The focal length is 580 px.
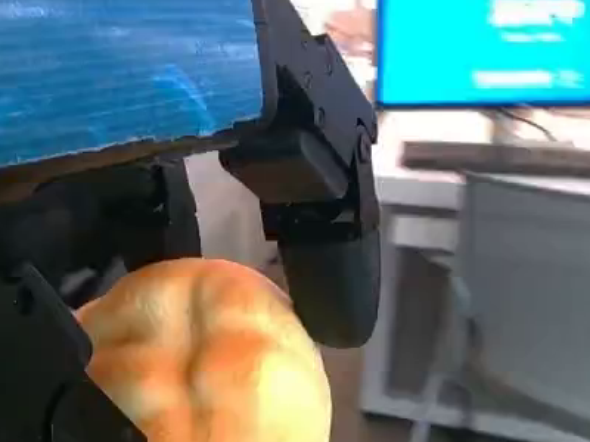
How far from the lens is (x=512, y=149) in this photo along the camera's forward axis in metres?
1.231

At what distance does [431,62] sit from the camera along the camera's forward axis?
113.5 centimetres

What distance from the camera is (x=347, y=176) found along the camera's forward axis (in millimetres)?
123

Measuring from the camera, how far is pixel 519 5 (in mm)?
1085

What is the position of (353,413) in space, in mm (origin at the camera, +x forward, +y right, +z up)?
(1633, 162, -543)

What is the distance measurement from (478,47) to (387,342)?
2.669 feet

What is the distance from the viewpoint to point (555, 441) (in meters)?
1.533

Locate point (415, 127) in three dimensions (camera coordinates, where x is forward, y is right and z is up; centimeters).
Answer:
(145.1, 29.2, 22.9)

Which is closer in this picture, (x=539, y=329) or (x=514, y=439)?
(x=539, y=329)

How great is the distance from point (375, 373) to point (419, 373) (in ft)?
0.401

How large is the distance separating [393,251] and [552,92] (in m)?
0.548

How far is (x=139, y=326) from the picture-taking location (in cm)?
11.5

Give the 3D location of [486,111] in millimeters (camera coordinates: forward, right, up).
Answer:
(1170, 373, 215)

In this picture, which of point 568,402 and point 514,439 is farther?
point 514,439

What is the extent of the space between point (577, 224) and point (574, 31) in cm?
43.2

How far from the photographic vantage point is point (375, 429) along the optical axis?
1.567 m

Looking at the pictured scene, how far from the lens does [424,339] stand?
1552 millimetres

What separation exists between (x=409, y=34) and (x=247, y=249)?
4.344 ft

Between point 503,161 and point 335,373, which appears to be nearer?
point 503,161

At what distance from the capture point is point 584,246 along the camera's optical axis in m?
0.871

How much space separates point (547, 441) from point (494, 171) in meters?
0.849
